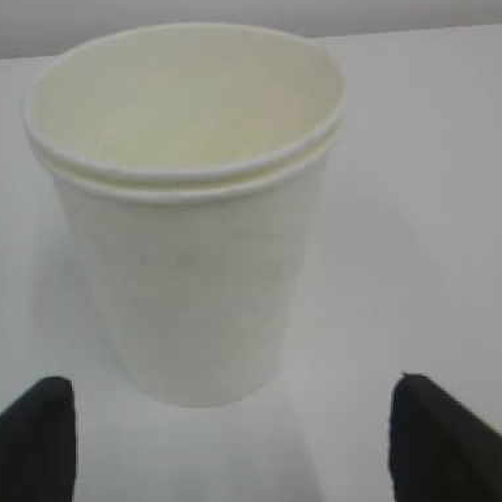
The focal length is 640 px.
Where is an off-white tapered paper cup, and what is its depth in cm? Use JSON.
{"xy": [182, 137], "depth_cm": 18.1}
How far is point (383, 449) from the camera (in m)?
0.17
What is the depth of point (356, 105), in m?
0.31
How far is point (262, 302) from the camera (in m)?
0.15
